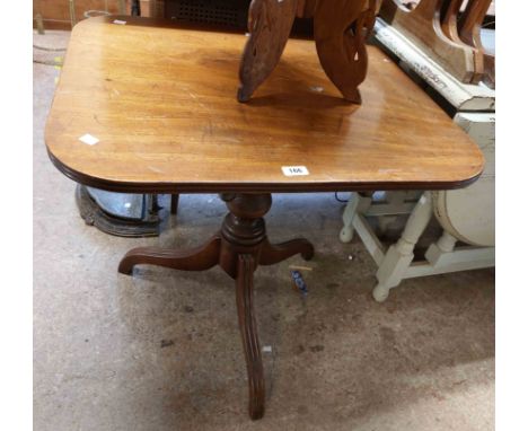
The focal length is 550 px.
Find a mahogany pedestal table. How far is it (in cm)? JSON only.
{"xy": [238, 142], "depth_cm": 86.5}
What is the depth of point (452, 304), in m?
1.432
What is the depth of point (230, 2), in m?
1.296
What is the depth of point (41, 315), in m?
1.209
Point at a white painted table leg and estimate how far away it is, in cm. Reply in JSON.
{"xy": [403, 249], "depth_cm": 131.1}
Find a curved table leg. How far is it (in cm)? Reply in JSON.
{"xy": [249, 335], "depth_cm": 116.9}
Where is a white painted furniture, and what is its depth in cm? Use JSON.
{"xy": [439, 204], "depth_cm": 120.5}
